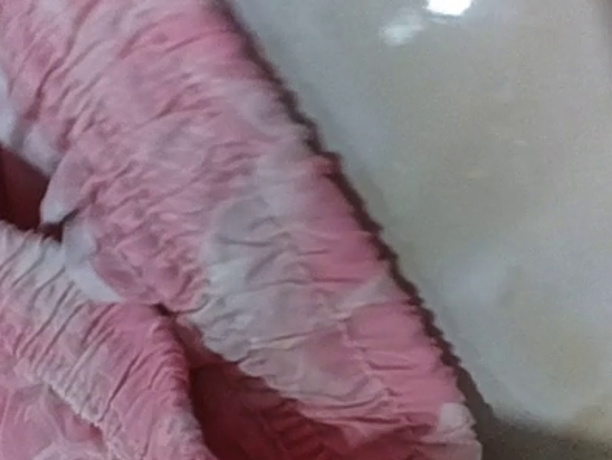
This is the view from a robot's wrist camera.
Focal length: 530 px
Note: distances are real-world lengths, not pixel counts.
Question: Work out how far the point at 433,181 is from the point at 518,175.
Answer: Measured point to point, the point at 433,181 and the point at 518,175 are 1.2 centimetres apart.

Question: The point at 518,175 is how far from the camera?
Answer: The depth of the point at 518,175 is 6.4 centimetres.

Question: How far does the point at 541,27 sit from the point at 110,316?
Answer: The direct distance between the point at 110,316 and the point at 541,27 works out to 8.7 centimetres.

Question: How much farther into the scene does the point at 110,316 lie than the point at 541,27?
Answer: Along the depth axis, the point at 110,316 lies beyond the point at 541,27 by 4.0 centimetres.

